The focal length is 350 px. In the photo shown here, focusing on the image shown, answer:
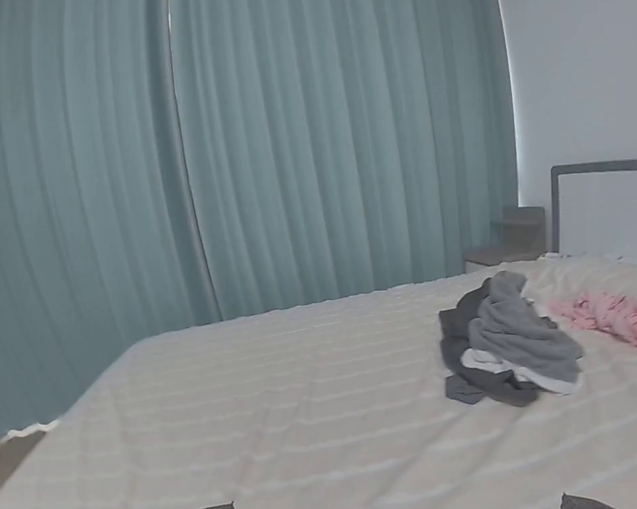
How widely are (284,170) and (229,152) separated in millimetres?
259

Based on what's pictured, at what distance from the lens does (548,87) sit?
1.401 meters

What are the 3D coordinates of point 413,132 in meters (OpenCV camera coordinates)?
(0.446, -0.618, 1.684)

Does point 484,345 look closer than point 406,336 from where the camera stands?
Yes

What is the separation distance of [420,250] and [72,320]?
5.865ft

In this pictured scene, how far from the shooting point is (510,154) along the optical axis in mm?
1761

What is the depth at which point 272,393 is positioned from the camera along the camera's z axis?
72.5cm

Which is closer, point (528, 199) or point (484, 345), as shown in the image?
point (484, 345)

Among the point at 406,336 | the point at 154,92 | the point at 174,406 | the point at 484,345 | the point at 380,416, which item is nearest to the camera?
the point at 380,416

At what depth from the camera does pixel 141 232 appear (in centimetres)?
156.4

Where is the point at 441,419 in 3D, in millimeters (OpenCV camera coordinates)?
(199, 270, 504)

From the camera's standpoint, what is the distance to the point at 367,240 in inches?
67.50

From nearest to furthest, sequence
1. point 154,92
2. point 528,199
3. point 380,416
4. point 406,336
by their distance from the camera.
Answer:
point 380,416
point 406,336
point 154,92
point 528,199

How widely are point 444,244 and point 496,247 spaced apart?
1.064 feet

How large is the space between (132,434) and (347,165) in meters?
1.386

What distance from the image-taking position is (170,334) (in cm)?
138.3

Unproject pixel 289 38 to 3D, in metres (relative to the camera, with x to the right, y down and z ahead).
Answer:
(-0.164, -1.008, 1.565)

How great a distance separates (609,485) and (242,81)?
5.971 ft

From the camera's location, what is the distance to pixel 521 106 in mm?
1649

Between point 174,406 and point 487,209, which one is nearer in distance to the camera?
point 174,406

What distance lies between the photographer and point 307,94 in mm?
1614

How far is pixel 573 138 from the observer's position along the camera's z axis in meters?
1.291

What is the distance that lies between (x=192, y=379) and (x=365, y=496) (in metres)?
0.650
